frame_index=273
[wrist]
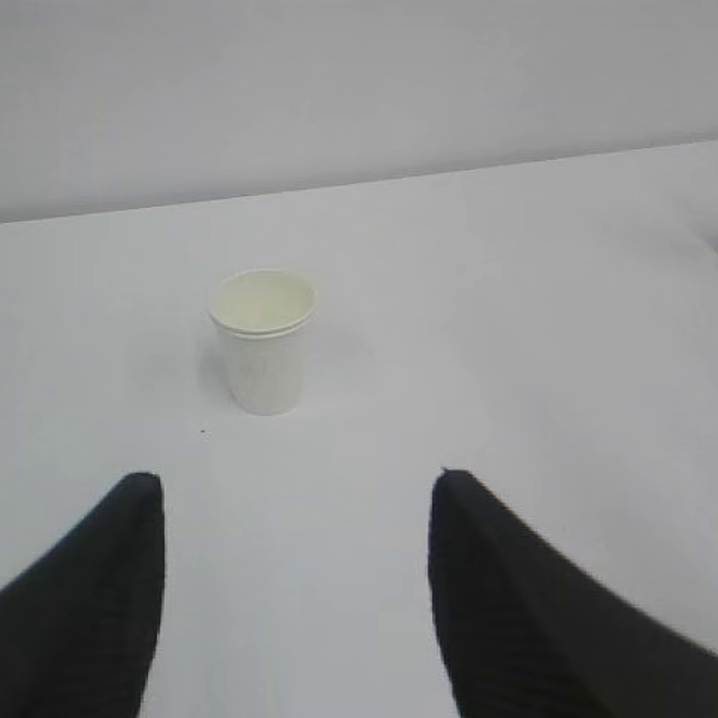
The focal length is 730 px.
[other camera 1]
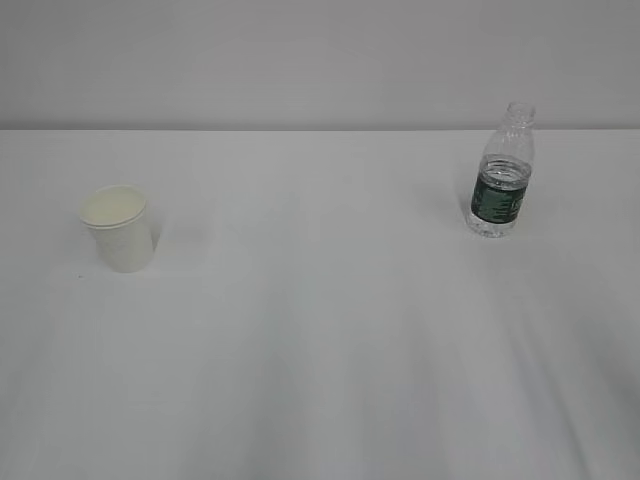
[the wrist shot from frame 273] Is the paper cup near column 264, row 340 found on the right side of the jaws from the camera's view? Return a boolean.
false
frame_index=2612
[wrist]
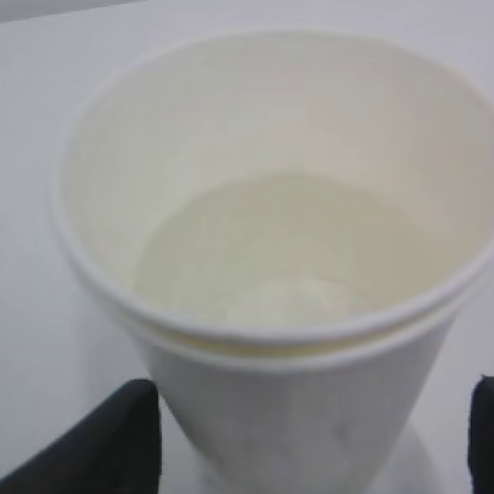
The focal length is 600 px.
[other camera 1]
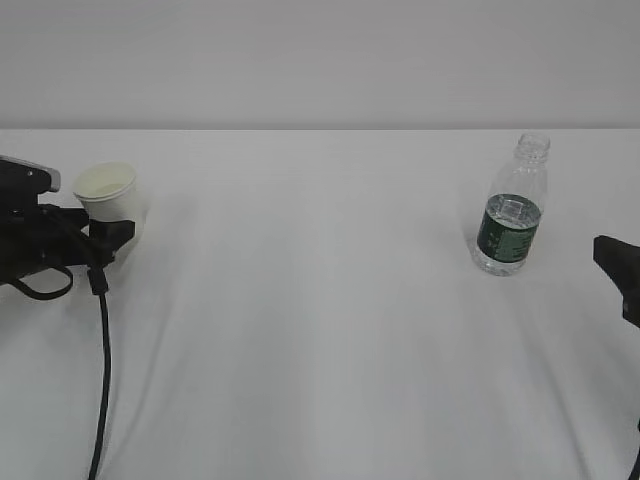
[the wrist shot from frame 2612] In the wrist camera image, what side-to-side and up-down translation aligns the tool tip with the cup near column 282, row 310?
That's 0.9 cm left and 0.3 cm up.
